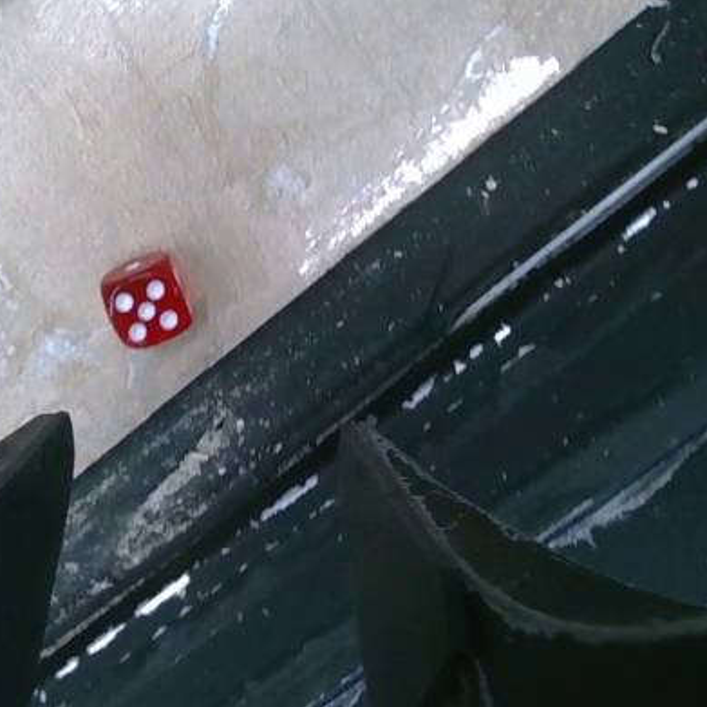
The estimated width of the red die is 1.8 cm.
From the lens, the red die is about 17.5 cm away.
